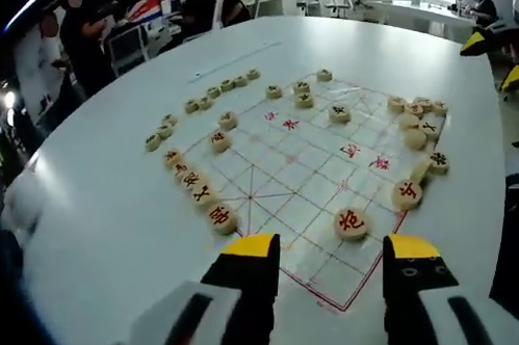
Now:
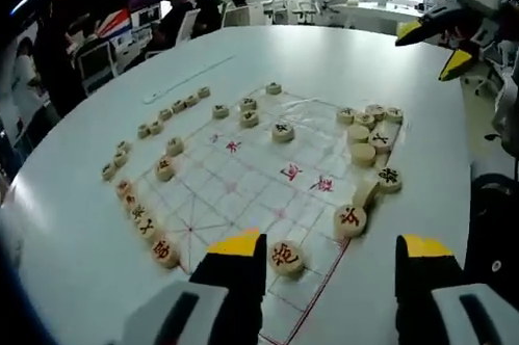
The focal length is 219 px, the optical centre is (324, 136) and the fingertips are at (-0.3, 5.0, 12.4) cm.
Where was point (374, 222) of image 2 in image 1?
[427, 197]
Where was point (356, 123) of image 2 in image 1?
[406, 111]
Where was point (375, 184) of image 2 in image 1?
[429, 165]
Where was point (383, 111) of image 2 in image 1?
[430, 104]
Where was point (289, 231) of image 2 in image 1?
[353, 200]
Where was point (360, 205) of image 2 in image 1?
[417, 180]
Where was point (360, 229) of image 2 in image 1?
[416, 201]
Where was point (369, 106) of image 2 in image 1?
[417, 98]
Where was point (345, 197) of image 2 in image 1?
[402, 174]
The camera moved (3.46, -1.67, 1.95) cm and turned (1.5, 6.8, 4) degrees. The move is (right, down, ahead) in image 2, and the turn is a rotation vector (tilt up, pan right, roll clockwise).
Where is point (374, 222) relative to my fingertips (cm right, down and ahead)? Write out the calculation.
In image 1: (427, 197)
Lens distortion: too large to triangulate
Estimated depth ~ 17.1 cm
Right of the camera ~ 4.2 cm
Down from the camera ~ 7.3 cm
From the fingertips = (right, down, depth) - fingertips = (4.2, 7.3, 17.1) - (-0.3, 5.0, 12.4) = (4.5, 2.3, 4.7) cm
Is that point where the fingertips would close? no
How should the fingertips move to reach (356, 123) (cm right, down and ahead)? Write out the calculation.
In image 1: (406, 111)
Lens distortion: too large to triangulate
Estimated depth ~ 27.2 cm
Right of the camera = (x - centre x) * depth / focal length = (356 - 324) * 27.2 / 219 = 4.0 cm
Down from the camera = (y - centre y) * depth / focal length = (123 - 136) * 27.2 / 219 = -1.6 cm
From the fingertips = (right, down, depth) - fingertips = (4.0, -1.6, 27.2) - (-0.3, 5.0, 12.4) = (4.3, -6.6, 14.8) cm
Is that point where the fingertips would close? no
